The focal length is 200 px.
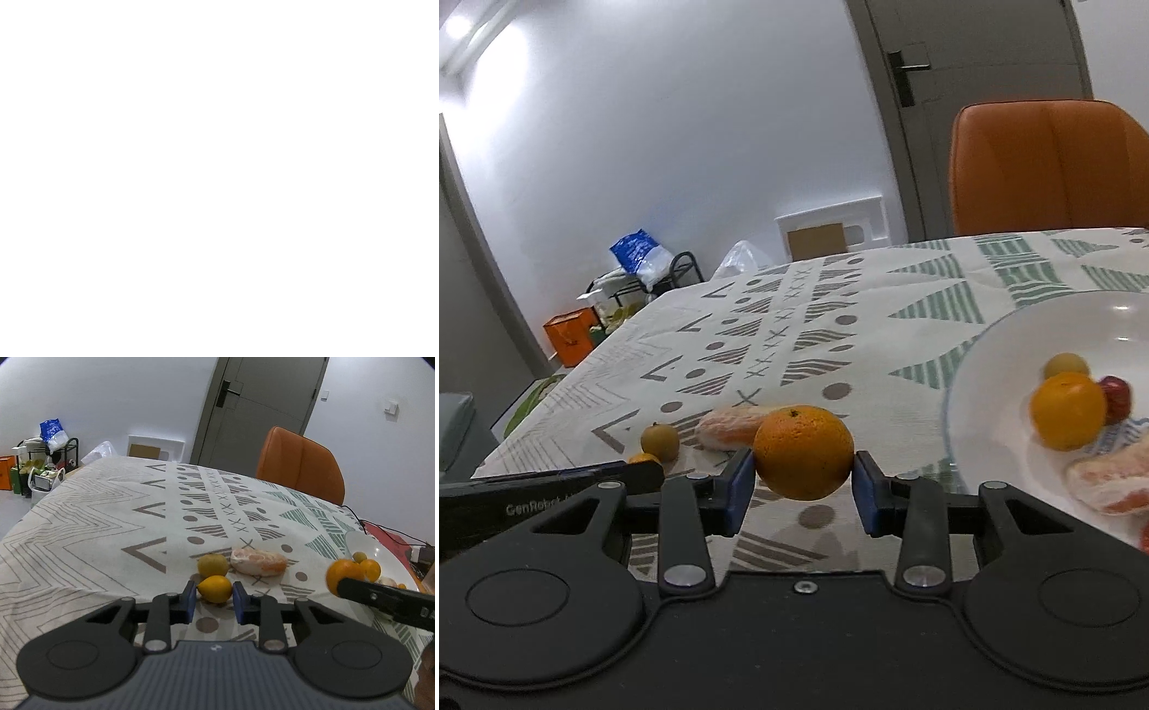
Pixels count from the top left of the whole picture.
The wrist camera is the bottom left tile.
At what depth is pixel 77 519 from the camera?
19.1cm

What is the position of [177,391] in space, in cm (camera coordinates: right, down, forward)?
(-28.5, -108.8, 117.9)

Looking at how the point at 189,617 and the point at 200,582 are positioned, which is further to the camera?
the point at 200,582

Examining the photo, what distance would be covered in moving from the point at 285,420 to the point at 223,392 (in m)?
0.562

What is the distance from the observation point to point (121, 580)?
151mm

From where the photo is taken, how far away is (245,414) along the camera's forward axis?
1.358 metres

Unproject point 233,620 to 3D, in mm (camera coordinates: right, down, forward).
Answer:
(14, 67, 155)

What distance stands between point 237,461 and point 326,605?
1.572m

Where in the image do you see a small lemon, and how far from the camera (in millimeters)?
(215, 588), 153 millimeters

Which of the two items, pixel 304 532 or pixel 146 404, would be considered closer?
pixel 304 532

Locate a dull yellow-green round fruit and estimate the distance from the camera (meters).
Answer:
(212, 565), 0.174 meters

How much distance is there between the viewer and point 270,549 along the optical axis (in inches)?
9.56

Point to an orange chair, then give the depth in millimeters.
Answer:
[299, 465], 728 millimeters

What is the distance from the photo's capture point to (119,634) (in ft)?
0.206

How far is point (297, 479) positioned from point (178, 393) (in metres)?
1.115

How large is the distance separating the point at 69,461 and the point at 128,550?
64.98 inches

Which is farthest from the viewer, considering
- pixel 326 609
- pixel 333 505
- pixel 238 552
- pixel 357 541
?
pixel 333 505

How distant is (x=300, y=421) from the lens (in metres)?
1.418

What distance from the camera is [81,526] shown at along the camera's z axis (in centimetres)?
18.4

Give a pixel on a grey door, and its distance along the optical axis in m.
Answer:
[260, 408], 1.330 m

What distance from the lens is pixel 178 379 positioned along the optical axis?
1.121 metres
